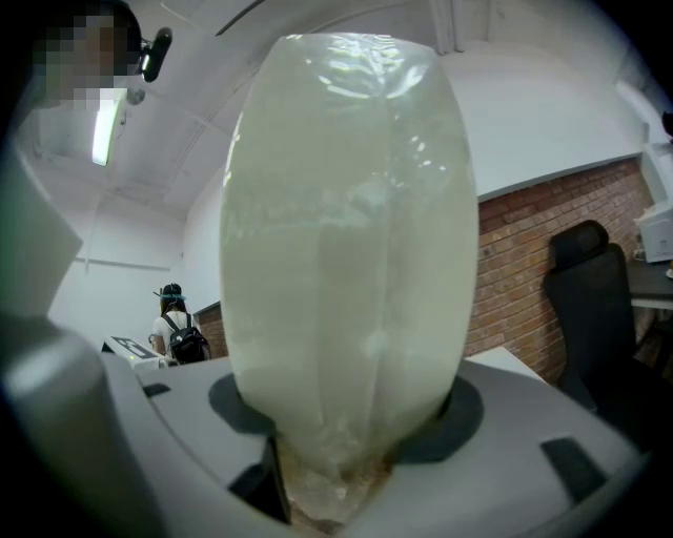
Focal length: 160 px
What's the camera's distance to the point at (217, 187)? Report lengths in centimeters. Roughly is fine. 154 centimeters
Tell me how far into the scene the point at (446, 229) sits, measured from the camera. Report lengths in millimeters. 50 millimeters
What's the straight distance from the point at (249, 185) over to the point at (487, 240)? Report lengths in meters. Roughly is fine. 0.89 meters
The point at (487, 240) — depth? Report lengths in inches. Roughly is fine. 23 inches
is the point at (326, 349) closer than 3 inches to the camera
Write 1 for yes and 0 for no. 1
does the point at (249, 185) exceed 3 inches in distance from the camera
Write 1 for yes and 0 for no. 0
